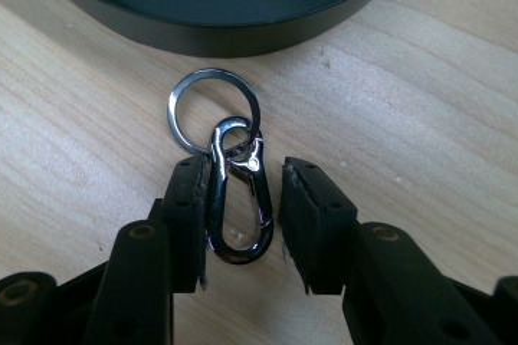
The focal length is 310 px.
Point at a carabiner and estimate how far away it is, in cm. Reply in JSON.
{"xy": [249, 167], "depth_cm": 9.1}
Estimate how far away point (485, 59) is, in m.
0.10
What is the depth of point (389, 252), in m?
0.06
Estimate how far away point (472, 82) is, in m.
0.10
